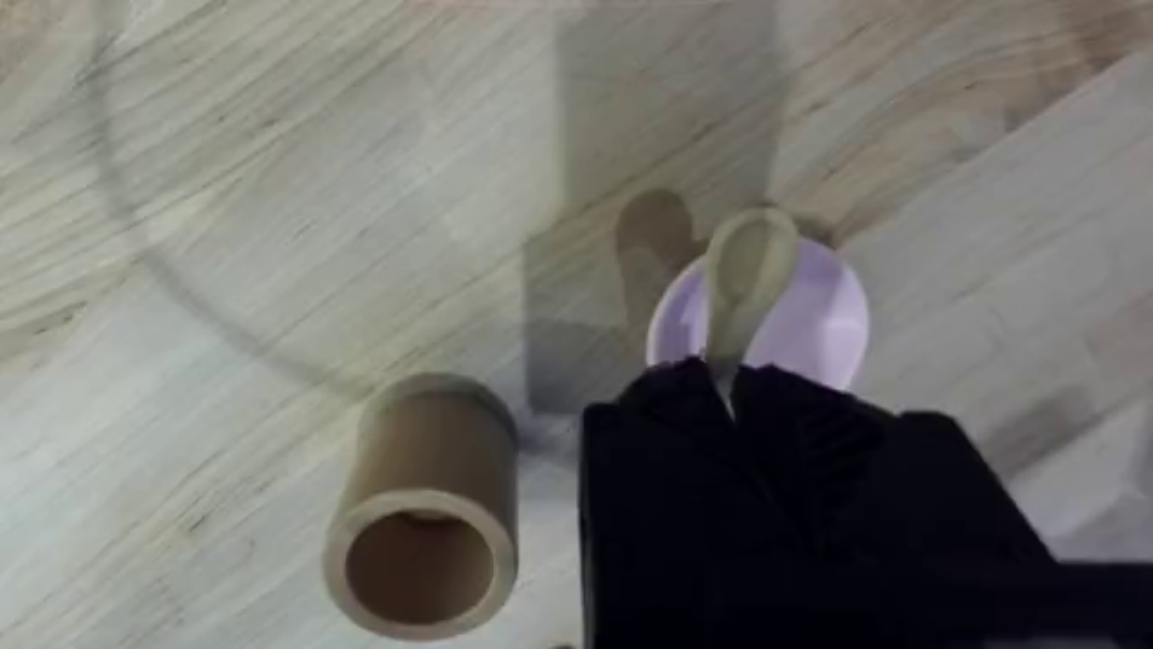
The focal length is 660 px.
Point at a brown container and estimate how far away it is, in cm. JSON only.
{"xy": [422, 534], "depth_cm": 23.9}
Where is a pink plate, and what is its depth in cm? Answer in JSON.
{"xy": [811, 339], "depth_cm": 23.7}
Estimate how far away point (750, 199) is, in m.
0.221
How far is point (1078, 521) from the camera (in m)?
0.291
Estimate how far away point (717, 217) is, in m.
0.223
